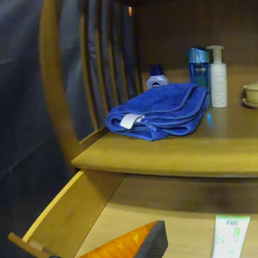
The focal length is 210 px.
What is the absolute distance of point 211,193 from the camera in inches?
14.22

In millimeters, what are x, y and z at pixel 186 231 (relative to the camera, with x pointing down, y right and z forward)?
(194, 79, 296)

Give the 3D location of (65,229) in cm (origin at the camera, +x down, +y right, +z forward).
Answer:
(17.9, -12.5, 29.9)

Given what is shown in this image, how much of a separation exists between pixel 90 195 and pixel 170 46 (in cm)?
47.5

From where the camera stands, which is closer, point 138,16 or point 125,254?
point 125,254

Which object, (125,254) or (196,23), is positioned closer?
(125,254)

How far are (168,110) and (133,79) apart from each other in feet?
0.859

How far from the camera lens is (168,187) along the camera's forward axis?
417 millimetres

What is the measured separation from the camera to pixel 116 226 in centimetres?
35.3

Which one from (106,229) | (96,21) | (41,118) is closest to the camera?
(106,229)

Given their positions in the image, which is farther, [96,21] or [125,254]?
[96,21]

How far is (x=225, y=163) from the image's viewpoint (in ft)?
0.827

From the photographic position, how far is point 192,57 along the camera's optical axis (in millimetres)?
462

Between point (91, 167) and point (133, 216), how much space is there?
0.432 ft

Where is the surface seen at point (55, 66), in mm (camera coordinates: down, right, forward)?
(-116, -136, 328)

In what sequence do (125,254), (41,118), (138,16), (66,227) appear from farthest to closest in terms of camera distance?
(41,118)
(138,16)
(66,227)
(125,254)

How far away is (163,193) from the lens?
1.331ft

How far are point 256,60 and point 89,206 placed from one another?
55.9 cm

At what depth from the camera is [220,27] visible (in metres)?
0.460

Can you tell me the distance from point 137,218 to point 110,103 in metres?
0.292

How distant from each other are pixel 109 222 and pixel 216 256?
21.3cm

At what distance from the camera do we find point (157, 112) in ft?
1.242

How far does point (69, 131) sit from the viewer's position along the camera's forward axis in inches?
14.45
